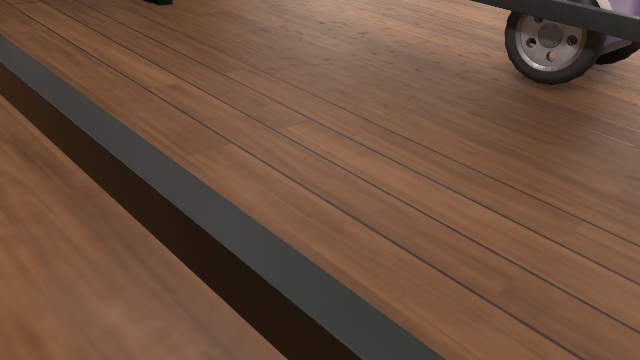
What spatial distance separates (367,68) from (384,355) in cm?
162.1

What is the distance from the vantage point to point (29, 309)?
774 millimetres

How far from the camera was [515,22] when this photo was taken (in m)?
1.904

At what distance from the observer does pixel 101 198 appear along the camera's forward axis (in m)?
1.036

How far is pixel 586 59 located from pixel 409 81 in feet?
1.880

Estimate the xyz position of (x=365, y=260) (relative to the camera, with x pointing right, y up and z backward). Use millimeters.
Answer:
(79, -140, -945)

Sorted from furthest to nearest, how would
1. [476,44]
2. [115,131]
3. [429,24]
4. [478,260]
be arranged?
[429,24]
[476,44]
[478,260]
[115,131]

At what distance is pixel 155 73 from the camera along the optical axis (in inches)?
65.04

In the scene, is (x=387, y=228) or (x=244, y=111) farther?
(x=244, y=111)

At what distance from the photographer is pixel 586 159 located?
1.399m

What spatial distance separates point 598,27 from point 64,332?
1.548 m

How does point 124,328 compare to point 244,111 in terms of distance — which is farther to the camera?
point 244,111

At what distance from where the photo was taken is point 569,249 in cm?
103.3

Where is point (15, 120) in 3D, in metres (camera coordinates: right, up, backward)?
(-0.721, 0.141, -1.289)

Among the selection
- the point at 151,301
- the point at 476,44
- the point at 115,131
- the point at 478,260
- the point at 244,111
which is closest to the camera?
the point at 115,131

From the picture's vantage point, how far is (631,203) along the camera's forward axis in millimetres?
1215

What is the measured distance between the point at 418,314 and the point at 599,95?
4.593ft

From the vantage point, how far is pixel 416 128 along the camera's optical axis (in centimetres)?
147.1

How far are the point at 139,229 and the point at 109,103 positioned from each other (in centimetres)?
59.3

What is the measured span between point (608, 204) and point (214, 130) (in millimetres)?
925

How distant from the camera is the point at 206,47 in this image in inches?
75.89

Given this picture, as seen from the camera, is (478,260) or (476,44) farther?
(476,44)

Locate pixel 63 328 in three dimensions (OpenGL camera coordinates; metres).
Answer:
(-0.353, -0.205, -0.750)
